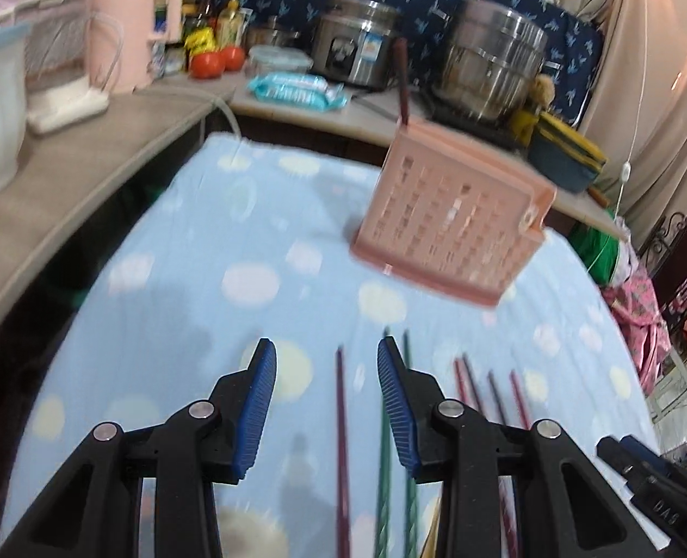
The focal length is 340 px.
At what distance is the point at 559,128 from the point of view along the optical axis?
65.0cm

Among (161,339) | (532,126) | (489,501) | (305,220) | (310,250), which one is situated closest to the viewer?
(489,501)

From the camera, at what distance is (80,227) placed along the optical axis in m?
0.26

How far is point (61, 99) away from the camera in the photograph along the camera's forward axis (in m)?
0.31

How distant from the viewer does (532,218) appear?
12.92 inches

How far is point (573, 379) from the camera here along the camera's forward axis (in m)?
0.31

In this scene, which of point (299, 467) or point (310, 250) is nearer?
point (299, 467)

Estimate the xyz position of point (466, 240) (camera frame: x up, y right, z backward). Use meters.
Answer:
(0.036, 0.119, -0.308)

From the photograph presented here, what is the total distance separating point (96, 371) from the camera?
7.45 inches

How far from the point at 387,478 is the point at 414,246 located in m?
0.21

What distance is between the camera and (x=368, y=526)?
176mm

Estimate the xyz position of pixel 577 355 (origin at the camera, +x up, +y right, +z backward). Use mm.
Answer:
(-101, 298, -342)

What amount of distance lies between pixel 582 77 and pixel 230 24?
47.26 inches

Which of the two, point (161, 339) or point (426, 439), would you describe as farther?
point (161, 339)

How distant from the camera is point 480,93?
2.286ft

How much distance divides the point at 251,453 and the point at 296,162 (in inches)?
17.32

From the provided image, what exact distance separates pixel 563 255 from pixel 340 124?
0.48 meters

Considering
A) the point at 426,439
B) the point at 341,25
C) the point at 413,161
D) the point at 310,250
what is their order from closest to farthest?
the point at 426,439, the point at 413,161, the point at 310,250, the point at 341,25

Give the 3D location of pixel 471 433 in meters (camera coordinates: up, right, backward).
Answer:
(-0.036, 0.030, -0.069)

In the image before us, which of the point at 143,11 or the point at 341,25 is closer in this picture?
the point at 143,11

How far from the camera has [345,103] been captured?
2.056 ft

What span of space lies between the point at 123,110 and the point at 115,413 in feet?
1.50

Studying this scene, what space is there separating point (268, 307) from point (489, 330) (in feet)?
0.75
